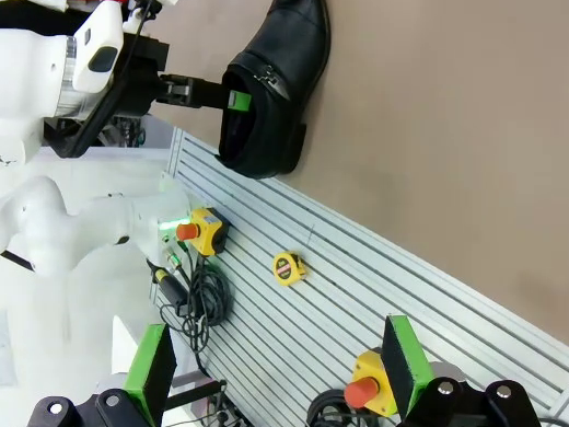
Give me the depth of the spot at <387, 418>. 57.5 cm
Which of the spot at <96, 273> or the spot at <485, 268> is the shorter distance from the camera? the spot at <485, 268>
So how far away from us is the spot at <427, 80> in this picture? 37.1 cm
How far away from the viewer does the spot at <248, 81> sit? 43.6 cm
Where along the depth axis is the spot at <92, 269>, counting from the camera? 197.6 cm
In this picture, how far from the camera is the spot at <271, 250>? 76.1 cm
